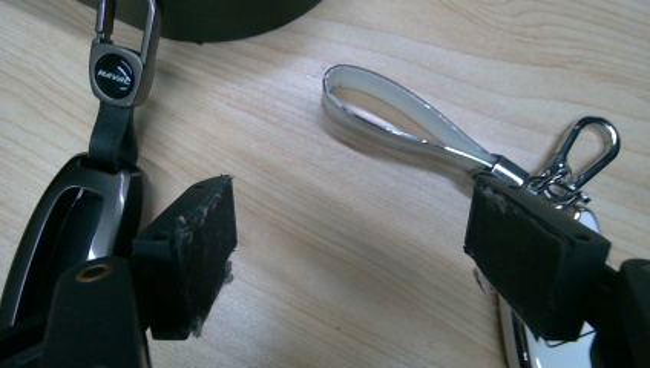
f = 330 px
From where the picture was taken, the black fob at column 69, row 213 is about 0.122 m away.
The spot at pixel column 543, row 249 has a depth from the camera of 0.069 m.
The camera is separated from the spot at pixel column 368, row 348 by 0.131 m.
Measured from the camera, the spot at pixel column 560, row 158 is 0.139 m away.
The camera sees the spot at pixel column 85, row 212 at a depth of 0.122 m.
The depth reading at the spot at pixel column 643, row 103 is 0.149 m.
